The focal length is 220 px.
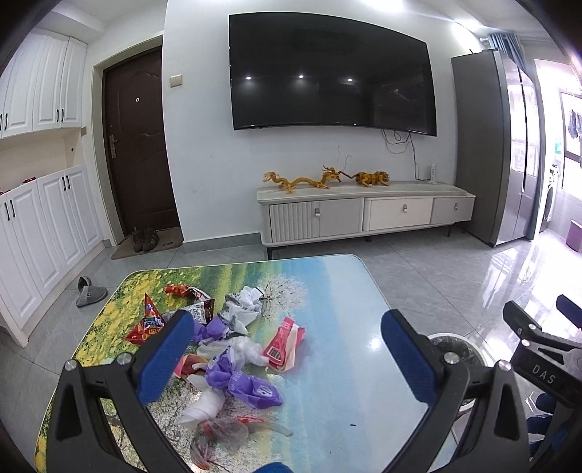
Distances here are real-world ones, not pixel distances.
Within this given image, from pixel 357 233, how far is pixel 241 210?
31.35 inches

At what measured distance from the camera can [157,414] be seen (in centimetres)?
18.2

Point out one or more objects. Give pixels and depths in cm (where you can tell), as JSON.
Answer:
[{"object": "red packet", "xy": [283, 344], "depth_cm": 26.9}, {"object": "slipper", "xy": [89, 292]}, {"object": "purple wrapper", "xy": [247, 385], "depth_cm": 20.1}, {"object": "TV cabinet", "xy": [363, 214], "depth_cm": 134.3}, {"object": "red snack bag", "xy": [146, 323], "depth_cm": 27.1}, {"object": "landscape-print table", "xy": [327, 291], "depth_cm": 39.6}]

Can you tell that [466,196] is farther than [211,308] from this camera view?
Yes

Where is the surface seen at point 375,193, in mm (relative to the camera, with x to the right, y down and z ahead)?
(542, -322, 1291)

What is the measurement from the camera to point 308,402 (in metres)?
0.213

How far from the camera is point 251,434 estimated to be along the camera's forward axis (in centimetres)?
17.5

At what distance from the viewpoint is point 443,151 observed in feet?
4.995

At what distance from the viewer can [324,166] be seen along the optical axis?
4.777 ft

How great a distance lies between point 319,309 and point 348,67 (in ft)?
5.027

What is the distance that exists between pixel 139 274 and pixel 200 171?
3.501 feet

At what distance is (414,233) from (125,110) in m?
2.968

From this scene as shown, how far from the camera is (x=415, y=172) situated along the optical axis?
1575mm

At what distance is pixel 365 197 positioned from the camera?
1.289 metres

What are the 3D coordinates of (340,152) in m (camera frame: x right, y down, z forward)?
(0.362, -0.647, 1.427)

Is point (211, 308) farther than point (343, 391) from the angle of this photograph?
Yes

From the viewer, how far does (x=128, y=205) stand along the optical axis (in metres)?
1.895

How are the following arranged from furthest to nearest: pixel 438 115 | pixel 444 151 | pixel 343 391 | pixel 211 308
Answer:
pixel 444 151 → pixel 438 115 → pixel 211 308 → pixel 343 391
